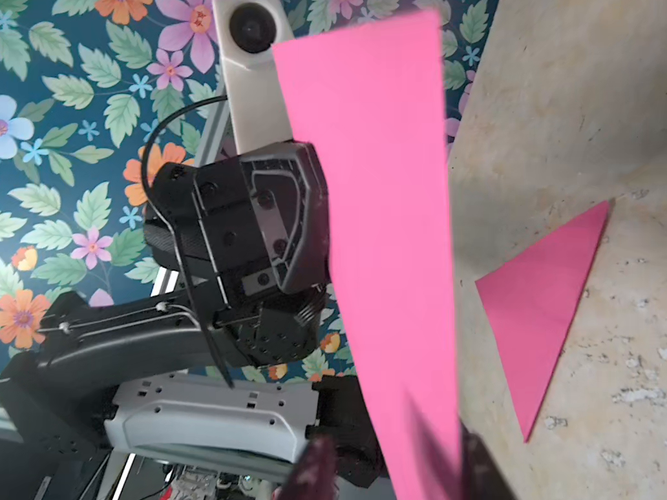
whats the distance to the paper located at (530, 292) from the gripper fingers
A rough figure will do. 36 centimeters
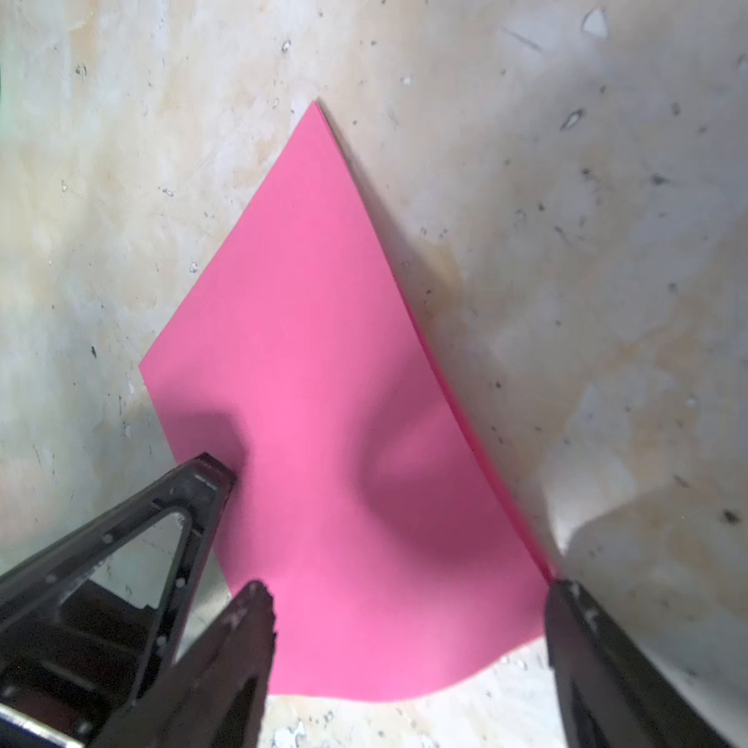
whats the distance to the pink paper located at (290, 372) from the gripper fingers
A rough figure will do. 8 centimeters
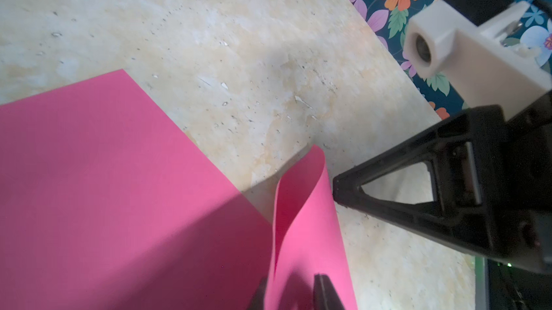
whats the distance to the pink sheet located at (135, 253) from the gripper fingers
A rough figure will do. 7 centimeters
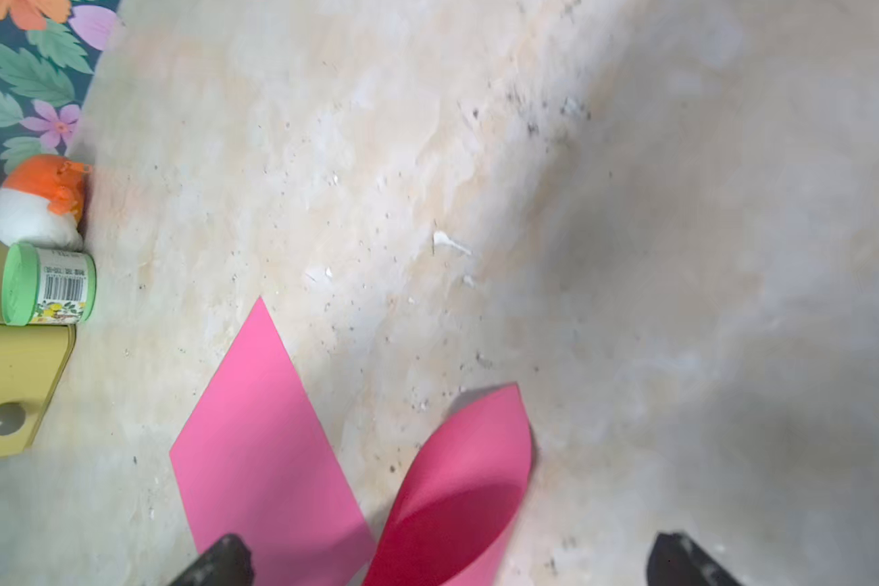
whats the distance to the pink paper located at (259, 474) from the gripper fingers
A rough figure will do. 19 centimeters
